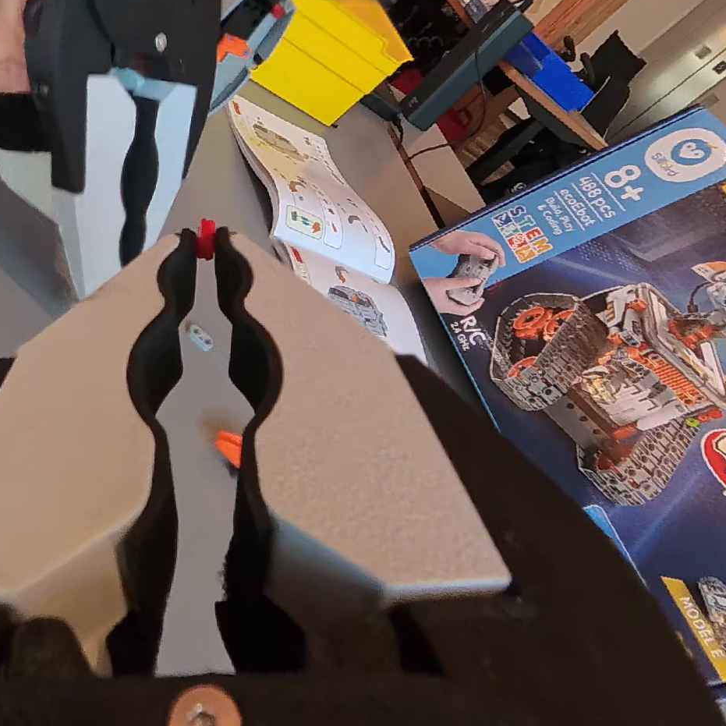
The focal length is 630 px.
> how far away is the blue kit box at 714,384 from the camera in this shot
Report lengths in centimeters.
43.0
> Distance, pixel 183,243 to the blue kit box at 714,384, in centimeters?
38.8
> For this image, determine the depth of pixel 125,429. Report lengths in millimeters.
79
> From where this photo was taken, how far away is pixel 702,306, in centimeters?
44.8
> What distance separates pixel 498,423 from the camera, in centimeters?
45.8
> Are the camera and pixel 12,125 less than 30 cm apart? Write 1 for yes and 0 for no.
1
